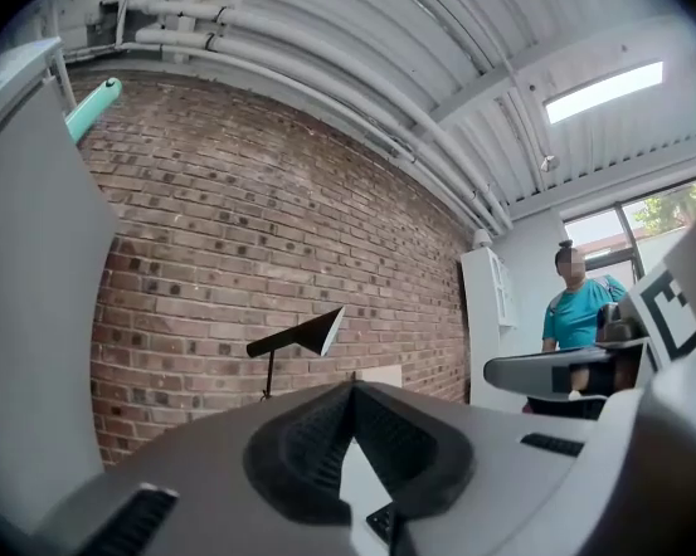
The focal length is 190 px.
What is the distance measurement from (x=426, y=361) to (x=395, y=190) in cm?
120.2

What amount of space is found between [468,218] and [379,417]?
2901mm

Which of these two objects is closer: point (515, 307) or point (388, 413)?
point (388, 413)

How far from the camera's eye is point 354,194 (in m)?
1.04

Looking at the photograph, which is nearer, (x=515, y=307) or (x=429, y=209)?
(x=429, y=209)

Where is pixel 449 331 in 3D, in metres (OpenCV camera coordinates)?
(0.789, 0.407, 1.327)

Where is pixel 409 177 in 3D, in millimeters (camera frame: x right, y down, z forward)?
(527, -871, 1511)

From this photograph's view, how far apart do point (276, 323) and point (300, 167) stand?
0.75 meters

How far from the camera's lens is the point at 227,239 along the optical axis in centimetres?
61.2

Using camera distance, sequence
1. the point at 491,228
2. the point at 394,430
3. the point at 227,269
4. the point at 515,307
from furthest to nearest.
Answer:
the point at 491,228, the point at 515,307, the point at 227,269, the point at 394,430

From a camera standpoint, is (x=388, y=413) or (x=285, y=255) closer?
(x=388, y=413)

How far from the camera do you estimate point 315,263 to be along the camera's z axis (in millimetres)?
800

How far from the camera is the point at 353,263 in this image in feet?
3.01

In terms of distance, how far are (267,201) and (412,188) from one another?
122.6cm

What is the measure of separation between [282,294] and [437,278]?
1.15 m

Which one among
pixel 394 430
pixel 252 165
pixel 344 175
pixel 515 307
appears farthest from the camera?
pixel 515 307

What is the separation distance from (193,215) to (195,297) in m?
0.29

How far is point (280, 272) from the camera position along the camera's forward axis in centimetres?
70.3

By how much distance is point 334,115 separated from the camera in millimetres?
1080

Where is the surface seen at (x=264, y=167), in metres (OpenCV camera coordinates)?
(-0.370, -0.497, 0.757)

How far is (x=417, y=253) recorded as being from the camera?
4.181 feet

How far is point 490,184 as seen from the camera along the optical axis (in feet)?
6.22

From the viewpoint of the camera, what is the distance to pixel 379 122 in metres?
1.05
